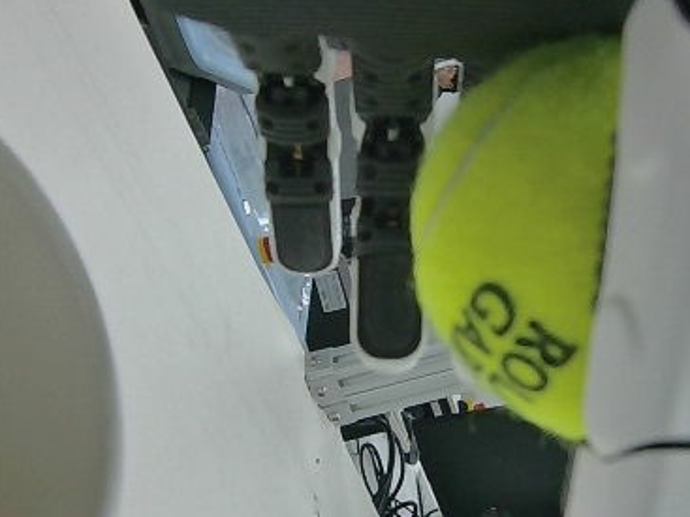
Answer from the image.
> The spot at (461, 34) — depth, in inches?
Around 3.7 in.
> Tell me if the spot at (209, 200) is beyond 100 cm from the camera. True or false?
False.
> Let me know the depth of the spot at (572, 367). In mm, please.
Around 98 mm.
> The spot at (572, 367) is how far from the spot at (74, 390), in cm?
Around 12.1 cm.
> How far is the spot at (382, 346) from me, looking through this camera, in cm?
Around 19.2 cm.
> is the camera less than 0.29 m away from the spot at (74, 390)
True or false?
True.
